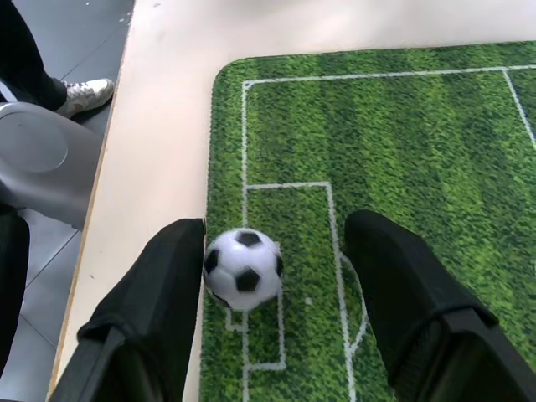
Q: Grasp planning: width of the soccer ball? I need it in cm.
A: 2.2 centimeters.
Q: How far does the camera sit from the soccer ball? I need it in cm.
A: 8.9 centimeters.
